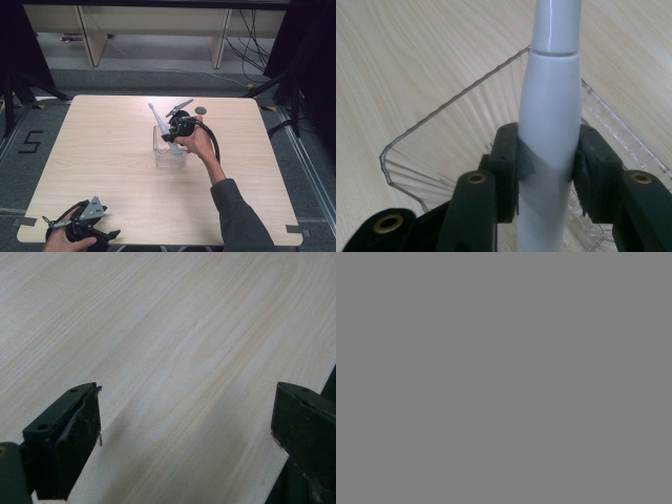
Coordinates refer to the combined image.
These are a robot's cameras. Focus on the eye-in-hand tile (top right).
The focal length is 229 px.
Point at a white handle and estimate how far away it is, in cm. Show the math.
Pixel: (550, 120)
Edge pixels: (518, 124), (579, 127)
Span in pixels = sqrt((579 - 518)^2 + (127 - 124)^2) = 61 px
Real span: about 2.3 cm
Distance = focal length * real span / span in pixels = 229 * 2.3 / 61 = 8.6 cm
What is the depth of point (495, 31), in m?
0.263
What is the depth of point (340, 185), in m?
0.200
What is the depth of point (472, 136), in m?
0.215
